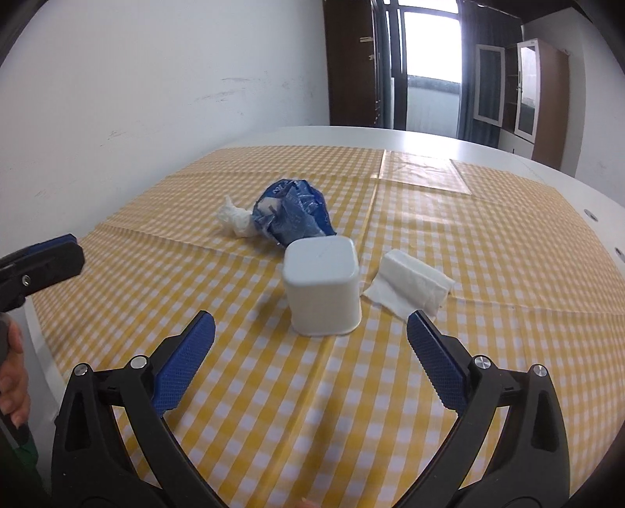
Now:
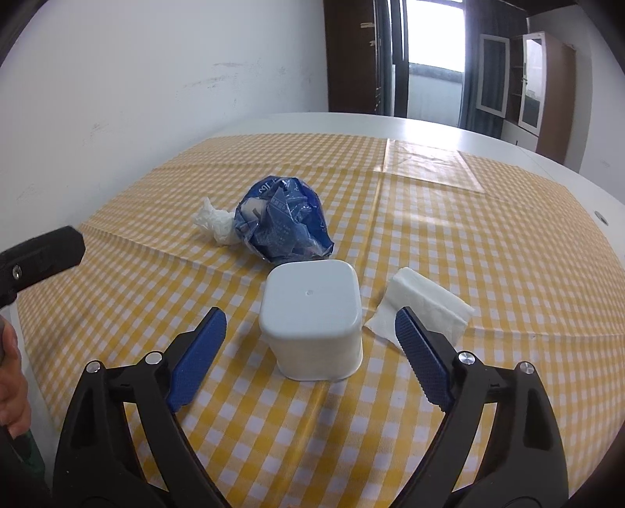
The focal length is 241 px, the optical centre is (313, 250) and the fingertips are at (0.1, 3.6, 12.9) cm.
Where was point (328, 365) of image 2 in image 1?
[333, 321]
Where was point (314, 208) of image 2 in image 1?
[320, 204]
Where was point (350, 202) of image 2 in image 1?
[350, 203]
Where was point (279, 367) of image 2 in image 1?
[294, 325]
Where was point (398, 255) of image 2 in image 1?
[391, 243]
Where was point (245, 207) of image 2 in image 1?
[262, 205]
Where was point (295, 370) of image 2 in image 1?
[307, 325]
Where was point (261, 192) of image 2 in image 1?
[275, 192]
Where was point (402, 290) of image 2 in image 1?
[392, 265]
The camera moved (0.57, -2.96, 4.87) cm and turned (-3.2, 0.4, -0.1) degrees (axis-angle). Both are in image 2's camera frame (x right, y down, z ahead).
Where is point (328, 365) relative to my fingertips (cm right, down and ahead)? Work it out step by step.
Match in image 1: (333, 321)
Lens distortion: too large to triangulate
Estimated depth ≈ 13.4 cm
Right of the camera ≈ 0.9 cm
Down from the camera ≈ 7.0 cm
From the fingertips = (right, down, depth) - fingertips = (0.9, 7.0, 13.4) - (0.1, 3.6, 12.9) = (0.8, 3.4, 0.5) cm
If I closed now, would that point be between the fingertips? no
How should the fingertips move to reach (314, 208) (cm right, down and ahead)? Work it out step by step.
Match in image 1: (320, 204)
Lens distortion: small
Corrected for the turn = (320, 204) rotated by (3.2, -0.4, 0.1) degrees = (318, 190)
Parallax in y = 190 - 208 = -18 px
Pixels from centre = 190 - 250 = -60 px
Depth = (focal length * move down - pixels from centre * move ahead) / parallax = (241 * (-2.96) - (-60) * 4.87) / (-18) = (-713.36 - (-292.2)) / (-18) = -421.16 / (-18) = 23.4 cm
Right of the camera = (x - centre x) * depth / focal length = (314 - 313) * 23.4 / 241 = 0.1 cm
Down from the camera = (y - centre y) * depth / focal length = (208 - 250) * 23.4 / 241 = -4.1 cm
From the fingertips = (right, down, depth) - fingertips = (0.1, -4.1, 23.4) - (0.1, 3.6, 12.9) = (0.0, -7.7, 10.5) cm
If I closed now, would that point be between the fingertips? no
